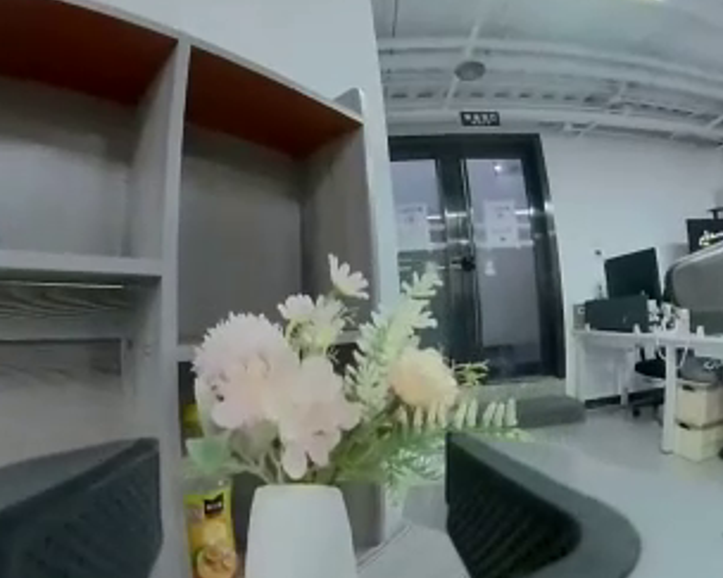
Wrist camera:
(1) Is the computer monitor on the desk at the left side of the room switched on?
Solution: The desk with the computer monitor is on the right side of the photo, not the left, and its screen looks dark.
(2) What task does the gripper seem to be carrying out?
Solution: It seems to be lining up to grasp, or having just let go of, a white vase of flowers.
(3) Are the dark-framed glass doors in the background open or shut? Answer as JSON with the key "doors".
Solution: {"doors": "shut"}
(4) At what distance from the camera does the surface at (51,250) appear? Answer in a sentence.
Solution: The camera's distance to the surface at (51,250) comes out to 0.27 m.
